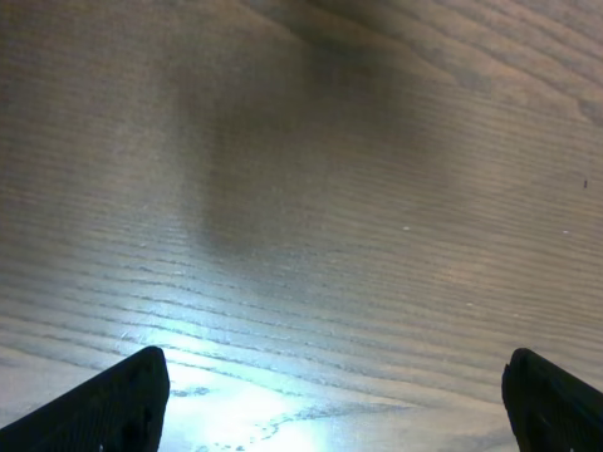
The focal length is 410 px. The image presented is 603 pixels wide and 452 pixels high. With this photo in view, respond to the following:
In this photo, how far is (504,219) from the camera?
226mm

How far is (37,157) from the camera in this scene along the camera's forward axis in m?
0.196

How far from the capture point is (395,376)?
0.221 meters

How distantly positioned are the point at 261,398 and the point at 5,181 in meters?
0.159

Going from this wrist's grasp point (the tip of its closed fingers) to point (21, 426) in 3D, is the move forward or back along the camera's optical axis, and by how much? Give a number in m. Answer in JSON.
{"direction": "back", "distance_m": 0.030}

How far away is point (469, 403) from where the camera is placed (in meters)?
0.228

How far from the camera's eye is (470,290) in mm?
225

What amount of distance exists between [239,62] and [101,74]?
64 millimetres

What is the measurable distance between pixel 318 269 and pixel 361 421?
88mm

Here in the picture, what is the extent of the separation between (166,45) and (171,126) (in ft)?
0.126

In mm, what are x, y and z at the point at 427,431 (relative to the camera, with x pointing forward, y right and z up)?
(225, 72, -117)

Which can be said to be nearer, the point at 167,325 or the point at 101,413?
the point at 101,413

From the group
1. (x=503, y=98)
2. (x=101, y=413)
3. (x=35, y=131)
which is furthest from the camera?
(x=503, y=98)

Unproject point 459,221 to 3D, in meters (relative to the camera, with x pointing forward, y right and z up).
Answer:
(0.223, 0.089, 0.002)

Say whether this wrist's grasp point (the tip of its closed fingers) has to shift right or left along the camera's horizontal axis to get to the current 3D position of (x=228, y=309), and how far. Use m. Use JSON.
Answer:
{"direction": "left", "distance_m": 0.043}

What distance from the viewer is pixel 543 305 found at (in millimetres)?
231

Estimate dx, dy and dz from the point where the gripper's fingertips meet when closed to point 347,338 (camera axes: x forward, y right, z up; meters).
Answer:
(0.122, 0.018, -0.026)

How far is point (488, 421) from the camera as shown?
0.230 m

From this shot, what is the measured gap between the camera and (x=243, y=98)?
8.12 inches

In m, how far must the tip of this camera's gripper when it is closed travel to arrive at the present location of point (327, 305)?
0.121

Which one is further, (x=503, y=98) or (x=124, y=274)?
(x=503, y=98)

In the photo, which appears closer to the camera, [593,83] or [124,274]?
[124,274]

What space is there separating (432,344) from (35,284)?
0.202 meters

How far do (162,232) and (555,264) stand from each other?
221mm

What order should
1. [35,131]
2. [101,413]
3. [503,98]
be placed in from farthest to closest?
[503,98] > [35,131] > [101,413]

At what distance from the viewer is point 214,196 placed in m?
0.206

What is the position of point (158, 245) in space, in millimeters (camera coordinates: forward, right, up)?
(204, -69, -10)
